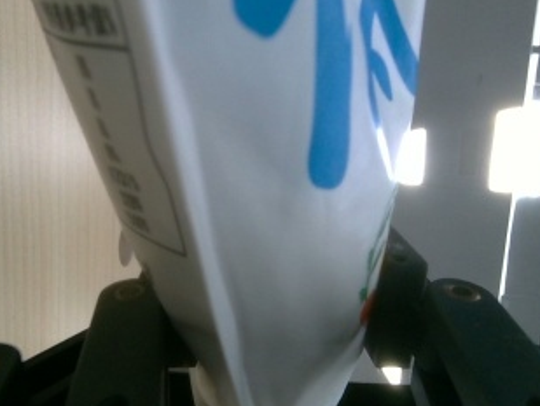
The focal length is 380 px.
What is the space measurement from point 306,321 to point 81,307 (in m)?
0.265

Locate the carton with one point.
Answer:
(261,168)

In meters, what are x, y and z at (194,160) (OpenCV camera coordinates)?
(-0.010, -0.005, 0.048)

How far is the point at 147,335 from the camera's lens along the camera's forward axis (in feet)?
0.201

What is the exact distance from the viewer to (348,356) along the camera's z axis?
7.4 centimetres

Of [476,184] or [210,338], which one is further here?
[476,184]

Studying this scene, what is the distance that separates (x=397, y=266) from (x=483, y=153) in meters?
2.223

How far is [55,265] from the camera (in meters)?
0.239

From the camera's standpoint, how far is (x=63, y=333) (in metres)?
0.251

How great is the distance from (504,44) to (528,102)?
0.315m

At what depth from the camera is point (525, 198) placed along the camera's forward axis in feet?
6.637

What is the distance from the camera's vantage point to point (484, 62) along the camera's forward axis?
2001 millimetres

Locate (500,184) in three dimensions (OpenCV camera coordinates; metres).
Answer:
(1.165, -0.093, 2.029)

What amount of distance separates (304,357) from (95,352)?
37 millimetres

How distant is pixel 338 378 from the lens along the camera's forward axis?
0.075 meters

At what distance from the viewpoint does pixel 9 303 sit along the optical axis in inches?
7.60

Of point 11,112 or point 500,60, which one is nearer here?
point 11,112

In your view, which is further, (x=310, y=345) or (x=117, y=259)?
(x=117, y=259)
